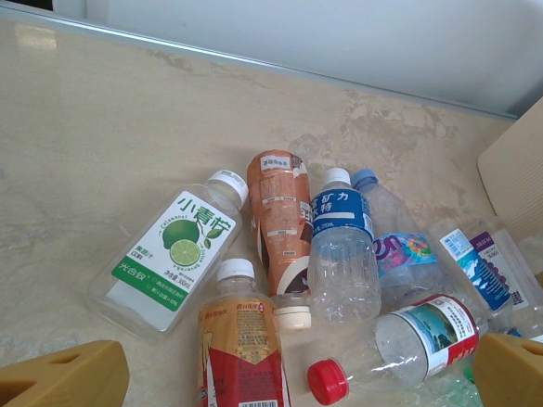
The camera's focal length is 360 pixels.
Input: Alignment check: must the label at x=165, y=264 move left or right in the picture to be in line with the fixed gripper?
Output: Right
Input: Pick the red cap at x=327, y=379 as your reference: is the label at x=165, y=264 to the left or to the right in the frame?
Output: Left
Input: Determine whether the lime-labelled bottle at x=143, y=291 lies to the right or left of the gripper in image coordinates.
Output: Left
Input: The label at x=165, y=264 stays where it is. Does the red cap at x=327, y=379 need to move up or down in the image to get there?
Output: Up
Input: Should the lime-labelled bottle at x=143, y=291 go down or up in the frame in order to reach the red cap at x=327, y=379?
Output: Down
